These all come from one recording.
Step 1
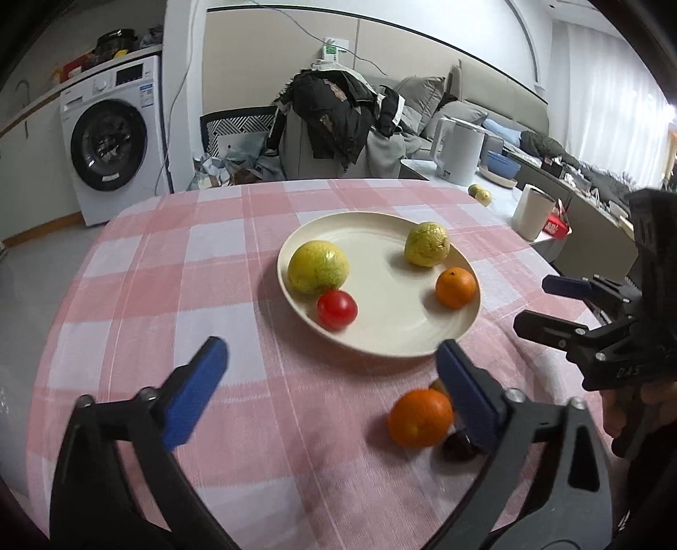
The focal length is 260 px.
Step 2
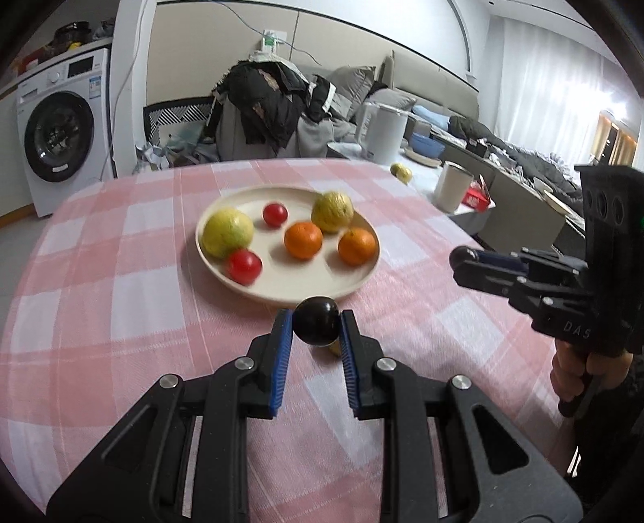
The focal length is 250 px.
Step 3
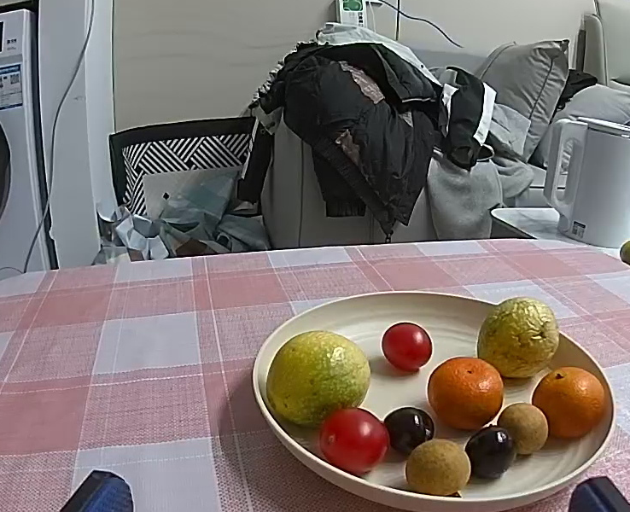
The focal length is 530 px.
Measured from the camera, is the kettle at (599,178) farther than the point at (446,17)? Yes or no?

No

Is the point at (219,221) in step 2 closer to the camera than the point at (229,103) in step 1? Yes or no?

Yes

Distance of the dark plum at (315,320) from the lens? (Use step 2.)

11.6 cm

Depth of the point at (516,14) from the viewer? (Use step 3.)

193.3 cm

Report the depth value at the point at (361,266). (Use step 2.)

26.6 cm

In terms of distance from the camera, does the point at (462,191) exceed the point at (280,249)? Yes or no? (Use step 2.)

Yes

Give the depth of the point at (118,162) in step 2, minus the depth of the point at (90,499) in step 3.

82.2 cm

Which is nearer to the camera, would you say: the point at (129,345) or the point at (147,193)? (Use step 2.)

The point at (129,345)

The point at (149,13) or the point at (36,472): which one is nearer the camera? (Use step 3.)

The point at (36,472)

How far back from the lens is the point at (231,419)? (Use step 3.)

27.3 cm

